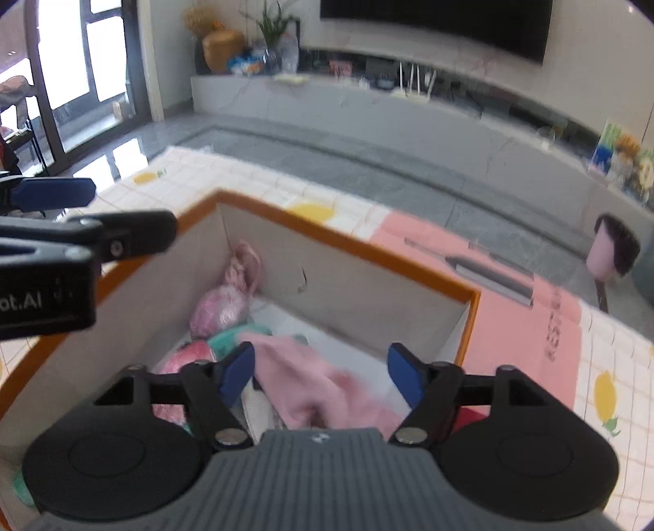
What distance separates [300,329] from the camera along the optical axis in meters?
0.273

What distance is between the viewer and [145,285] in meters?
0.201

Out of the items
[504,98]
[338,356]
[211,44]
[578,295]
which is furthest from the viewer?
[211,44]

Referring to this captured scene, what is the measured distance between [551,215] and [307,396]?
1.553m

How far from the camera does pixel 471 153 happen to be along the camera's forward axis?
4.114 feet

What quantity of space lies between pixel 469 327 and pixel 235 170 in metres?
0.434

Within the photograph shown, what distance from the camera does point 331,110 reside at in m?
1.507

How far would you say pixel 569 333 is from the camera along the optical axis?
0.872 feet

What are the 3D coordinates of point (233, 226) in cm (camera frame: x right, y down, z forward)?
(-7.4, -4.1, 24.8)

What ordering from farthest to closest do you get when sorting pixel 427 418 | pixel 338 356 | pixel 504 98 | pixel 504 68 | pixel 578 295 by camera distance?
pixel 504 98, pixel 504 68, pixel 578 295, pixel 338 356, pixel 427 418

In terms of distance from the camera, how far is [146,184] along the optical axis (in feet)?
1.499

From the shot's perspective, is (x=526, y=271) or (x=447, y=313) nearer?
(x=447, y=313)

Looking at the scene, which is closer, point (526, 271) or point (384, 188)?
point (526, 271)

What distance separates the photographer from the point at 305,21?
1397mm

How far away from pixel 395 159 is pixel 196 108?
1626 millimetres

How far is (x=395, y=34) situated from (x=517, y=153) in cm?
89.8

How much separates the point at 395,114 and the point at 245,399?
151.2 centimetres

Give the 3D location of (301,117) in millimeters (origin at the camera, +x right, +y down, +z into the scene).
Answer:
(-119, -929, 1627)

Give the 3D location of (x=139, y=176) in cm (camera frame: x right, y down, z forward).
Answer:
(-34.1, -18.7, 48.1)

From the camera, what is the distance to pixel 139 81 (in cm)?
169.7

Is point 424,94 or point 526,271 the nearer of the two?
point 526,271

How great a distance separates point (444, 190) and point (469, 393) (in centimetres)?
134.4

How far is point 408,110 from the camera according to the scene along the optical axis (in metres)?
1.292
